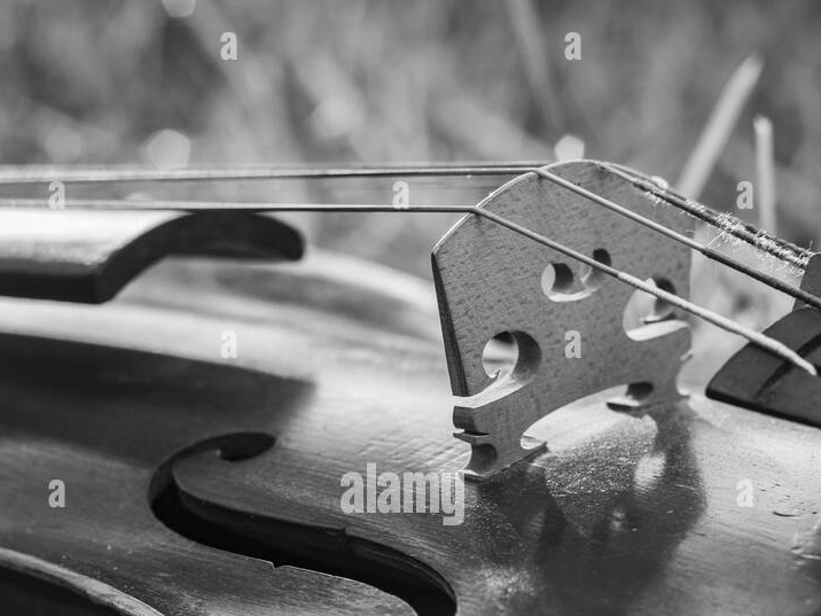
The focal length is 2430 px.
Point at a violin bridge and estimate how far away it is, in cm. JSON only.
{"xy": [555, 308], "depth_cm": 28.0}
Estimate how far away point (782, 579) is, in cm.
25.2
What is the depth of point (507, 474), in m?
0.278
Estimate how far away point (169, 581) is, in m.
0.271
